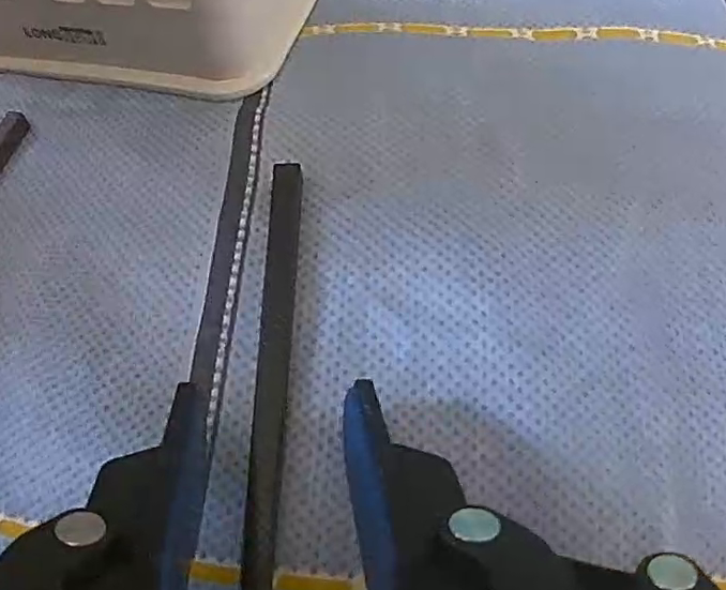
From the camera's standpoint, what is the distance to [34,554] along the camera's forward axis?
0.071 meters

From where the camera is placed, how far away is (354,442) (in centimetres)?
11.0

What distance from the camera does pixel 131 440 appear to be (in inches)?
5.24

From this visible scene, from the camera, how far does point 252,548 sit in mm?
120

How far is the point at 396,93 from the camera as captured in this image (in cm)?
17.7

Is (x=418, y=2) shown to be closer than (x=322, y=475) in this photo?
No

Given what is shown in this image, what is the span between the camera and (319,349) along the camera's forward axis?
14.2 centimetres

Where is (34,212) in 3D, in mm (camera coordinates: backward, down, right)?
(-163, -21, -89)

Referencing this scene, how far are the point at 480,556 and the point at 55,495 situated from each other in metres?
0.095

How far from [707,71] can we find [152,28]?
0.166 m

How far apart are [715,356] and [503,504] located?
60mm

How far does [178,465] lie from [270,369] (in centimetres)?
4.5

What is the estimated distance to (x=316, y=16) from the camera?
19.5cm

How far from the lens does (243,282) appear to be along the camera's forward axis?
0.151 m

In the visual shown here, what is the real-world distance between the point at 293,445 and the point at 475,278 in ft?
0.178

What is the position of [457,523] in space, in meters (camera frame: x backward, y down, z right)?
(-0.084, 0.031, 0.013)

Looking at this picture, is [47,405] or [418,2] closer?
[47,405]

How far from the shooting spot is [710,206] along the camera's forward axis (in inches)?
6.01

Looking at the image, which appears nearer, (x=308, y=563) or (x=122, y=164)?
(x=308, y=563)

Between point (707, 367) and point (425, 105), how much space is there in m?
0.100

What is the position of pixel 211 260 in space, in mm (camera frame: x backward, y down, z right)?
(-154, -8, -36)
